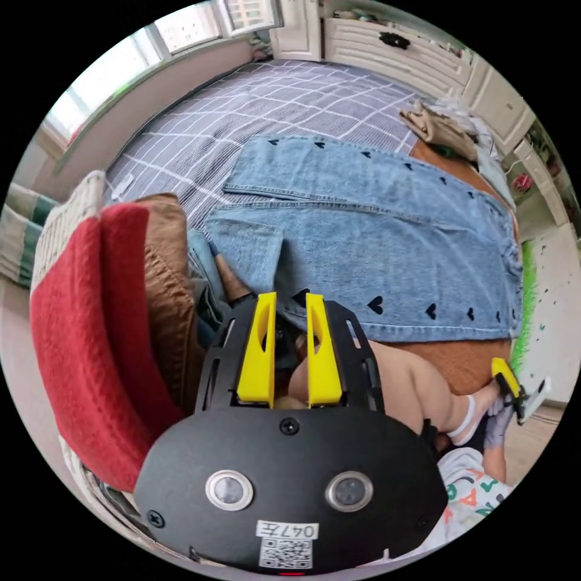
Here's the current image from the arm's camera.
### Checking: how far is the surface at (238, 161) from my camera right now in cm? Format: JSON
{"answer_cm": 76.3}

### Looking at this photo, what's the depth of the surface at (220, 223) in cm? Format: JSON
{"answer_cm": 56.7}

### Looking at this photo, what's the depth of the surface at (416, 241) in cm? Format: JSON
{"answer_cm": 61.1}

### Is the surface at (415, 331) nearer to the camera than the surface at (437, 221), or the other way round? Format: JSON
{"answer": "surface at (415, 331)"}

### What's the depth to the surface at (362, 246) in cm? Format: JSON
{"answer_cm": 62.3}

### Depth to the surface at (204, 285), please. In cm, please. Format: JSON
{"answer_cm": 46.0}

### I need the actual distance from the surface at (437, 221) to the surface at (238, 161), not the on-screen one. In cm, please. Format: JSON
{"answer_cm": 113.1}

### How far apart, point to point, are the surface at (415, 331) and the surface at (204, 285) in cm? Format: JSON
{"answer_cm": 75.5}

